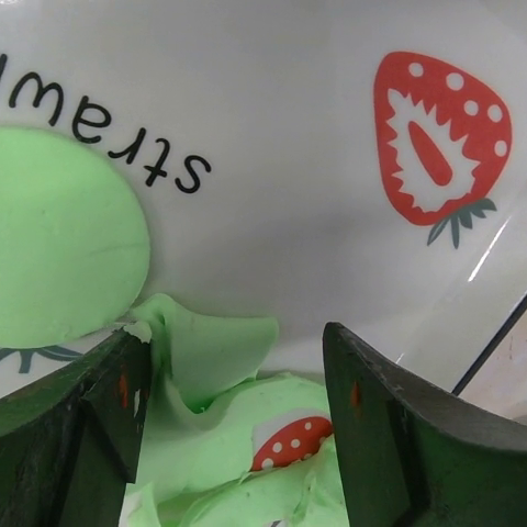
<question>Should a planner that only sees the left half of the picture be able to grasp the plate at pixel (374, 150)?</question>
<answer>No.</answer>
<question>Splitting the image down the middle, would the left piece hold more or less of the round green dumpling wrapper than the right piece?</question>
<answer>More.</answer>
